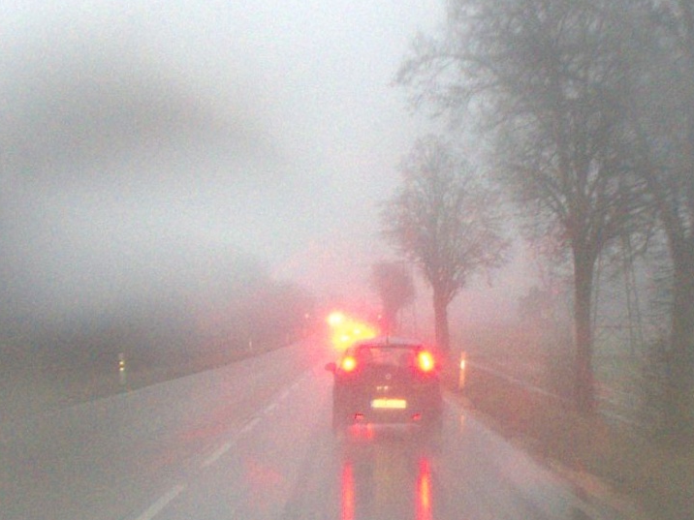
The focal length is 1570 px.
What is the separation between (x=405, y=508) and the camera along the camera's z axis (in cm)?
2234

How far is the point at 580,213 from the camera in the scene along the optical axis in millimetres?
39089

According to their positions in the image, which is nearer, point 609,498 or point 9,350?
point 609,498

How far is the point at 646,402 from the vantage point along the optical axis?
27352mm

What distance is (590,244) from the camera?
128ft

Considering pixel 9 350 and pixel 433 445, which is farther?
pixel 9 350

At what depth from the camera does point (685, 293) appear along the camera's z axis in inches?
1083

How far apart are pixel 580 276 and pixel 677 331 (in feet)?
36.1

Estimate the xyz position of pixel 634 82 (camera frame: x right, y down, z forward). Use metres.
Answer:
(4.29, -2.52, 23.36)

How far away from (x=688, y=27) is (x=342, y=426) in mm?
10119

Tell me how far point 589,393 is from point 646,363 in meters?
11.3

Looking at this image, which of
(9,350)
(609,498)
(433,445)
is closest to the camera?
(609,498)

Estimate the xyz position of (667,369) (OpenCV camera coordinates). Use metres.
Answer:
(5.63, 1.83, 27.30)

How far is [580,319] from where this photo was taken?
3878 centimetres

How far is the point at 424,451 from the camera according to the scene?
2231 cm

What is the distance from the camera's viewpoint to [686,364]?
2747cm

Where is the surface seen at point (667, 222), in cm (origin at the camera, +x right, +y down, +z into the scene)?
(563, -63, 2741)

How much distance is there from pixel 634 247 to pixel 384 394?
11006 mm

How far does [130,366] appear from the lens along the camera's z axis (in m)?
43.0

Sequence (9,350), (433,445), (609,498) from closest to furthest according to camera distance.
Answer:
(609,498)
(433,445)
(9,350)

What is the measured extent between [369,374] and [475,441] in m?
1.76

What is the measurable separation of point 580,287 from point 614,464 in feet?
67.2
